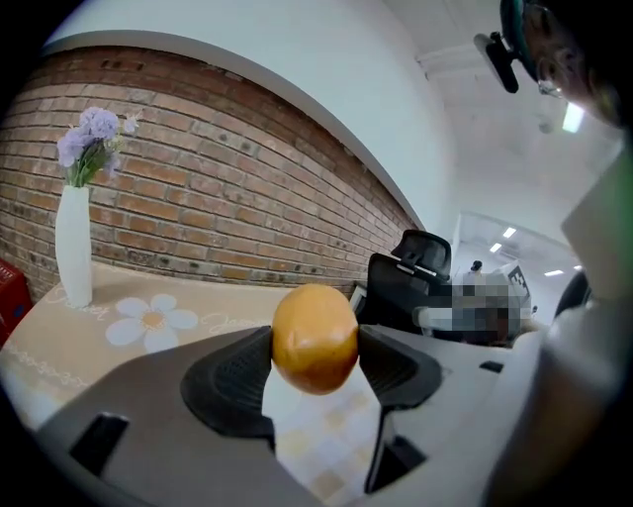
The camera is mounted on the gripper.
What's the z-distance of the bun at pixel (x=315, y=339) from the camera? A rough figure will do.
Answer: about 8 cm
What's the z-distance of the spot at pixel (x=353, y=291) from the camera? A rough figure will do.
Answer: about 116 cm
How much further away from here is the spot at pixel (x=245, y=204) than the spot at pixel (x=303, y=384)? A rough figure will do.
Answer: about 44 cm
